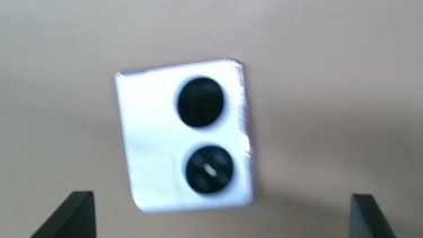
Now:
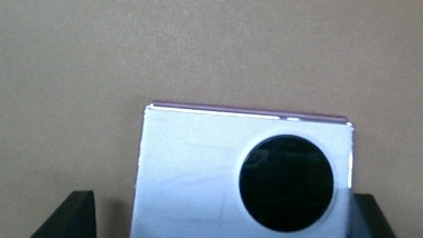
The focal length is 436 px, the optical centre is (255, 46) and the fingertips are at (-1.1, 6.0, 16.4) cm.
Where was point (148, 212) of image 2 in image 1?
[131, 133]
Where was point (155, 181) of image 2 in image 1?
[129, 116]
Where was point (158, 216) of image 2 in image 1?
[137, 134]
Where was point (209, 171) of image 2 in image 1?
[156, 104]
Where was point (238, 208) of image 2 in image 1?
[176, 121]
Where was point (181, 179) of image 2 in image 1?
[144, 112]
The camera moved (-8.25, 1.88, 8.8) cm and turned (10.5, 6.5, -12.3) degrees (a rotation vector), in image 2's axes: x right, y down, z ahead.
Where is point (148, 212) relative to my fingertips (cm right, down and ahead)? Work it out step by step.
Same point in image 1: (131, 133)
Lens distortion: small
With the camera's turn undone = (131, 133) rotated by (-10.5, -6.5, 12.3) degrees = (41, 188)
Disparity in x = 41 - 148 = -107 px
Pixels from centre = 41 - 255 = -214 px
Depth = (focal length * move right - pixels from centre * move ahead) / disparity = (436 * (-8.25) - (-214) * 8.8) / (-107) = (-3597 - (-1883.2)) / (-107) = -1713.8 / (-107) = 16.0 cm
Right of the camera = (x - centre x) * depth / focal length = (148 - 255) * 16.0 / 436 = -3.9 cm
Down from the camera = (y - centre y) * depth / focal length = (212 - 46) * 16.0 / 436 = 6.1 cm
From the fingertips = (right, down, depth) - fingertips = (-3.9, 6.1, 16.0) - (-1.1, 6.0, 16.4) = (-2.8, 0.1, -0.4) cm
Between the fingers? maybe
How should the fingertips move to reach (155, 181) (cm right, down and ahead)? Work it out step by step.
Same point in image 1: (129, 116)
Lens distortion: small
With the camera's turn undone = (129, 116) rotated by (-10.5, -6.5, 12.3) degrees = (44, 169)
Disparity in x = 44 - 155 = -111 px
Pixels from centre = 44 - 255 = -211 px
Depth = (focal length * move right - pixels from centre * move ahead) / disparity = (436 * (-8.25) - (-211) * 8.8) / (-111) = (-3597 - (-1856.8)) / (-111) = -1740.2 / (-111) = 15.7 cm
Right of the camera = (x - centre x) * depth / focal length = (155 - 255) * 15.7 / 436 = -3.6 cm
Down from the camera = (y - centre y) * depth / focal length = (181 - 46) * 15.7 / 436 = 4.9 cm
From the fingertips = (right, down, depth) - fingertips = (-3.6, 4.9, 15.7) - (-1.1, 6.0, 16.4) = (-2.5, -1.1, -0.7) cm
Between the fingers? maybe
